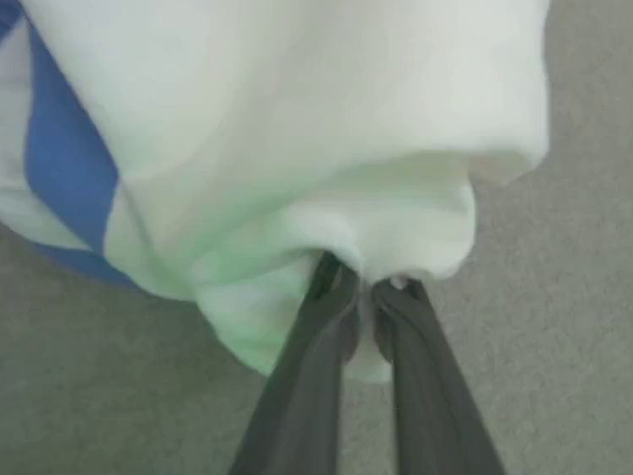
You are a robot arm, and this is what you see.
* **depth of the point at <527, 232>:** 17.6 cm
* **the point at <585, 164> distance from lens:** 20.0 cm
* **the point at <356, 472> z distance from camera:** 13.0 cm
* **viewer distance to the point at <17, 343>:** 10.9 cm
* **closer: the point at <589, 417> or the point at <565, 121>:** The point at <589, 417>
